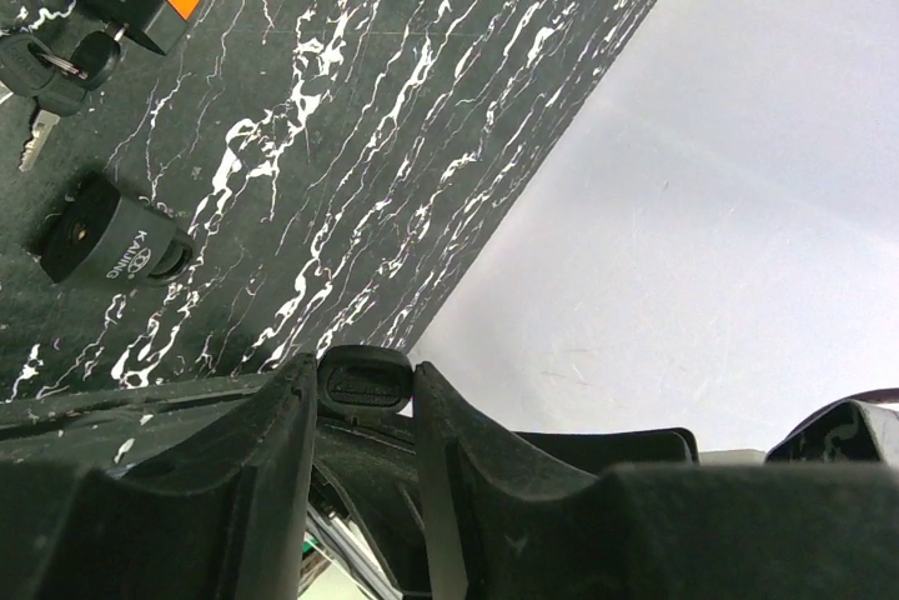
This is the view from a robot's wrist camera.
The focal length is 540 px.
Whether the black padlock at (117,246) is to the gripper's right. No.
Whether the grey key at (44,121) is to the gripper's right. No.
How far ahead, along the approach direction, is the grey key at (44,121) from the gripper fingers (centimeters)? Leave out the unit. 13.2
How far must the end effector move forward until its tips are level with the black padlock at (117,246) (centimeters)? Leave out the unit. 11.8
